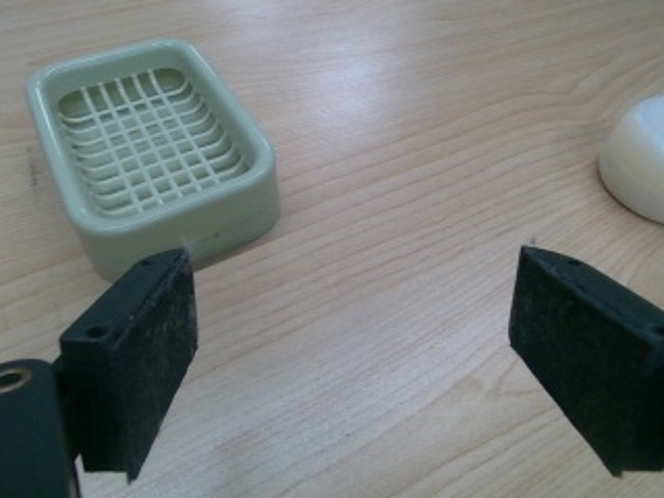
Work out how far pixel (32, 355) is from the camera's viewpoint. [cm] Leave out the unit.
16.1
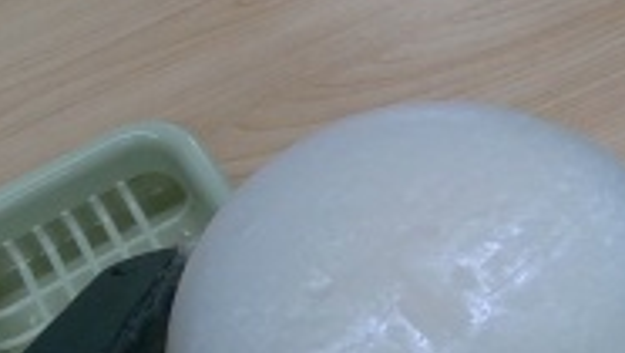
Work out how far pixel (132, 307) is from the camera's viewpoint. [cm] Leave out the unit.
8.1
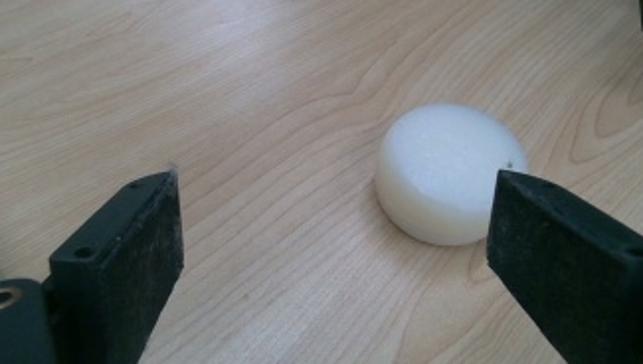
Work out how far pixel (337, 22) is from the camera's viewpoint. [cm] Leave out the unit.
29.9
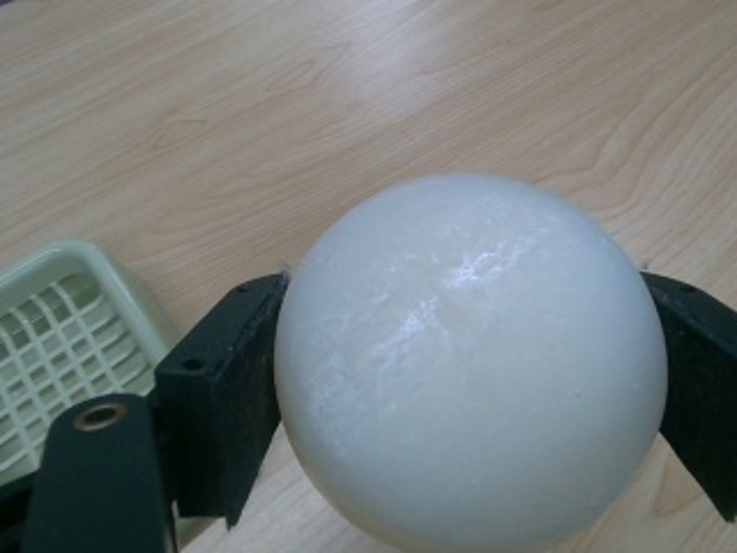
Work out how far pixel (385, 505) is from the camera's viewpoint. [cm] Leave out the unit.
6.7
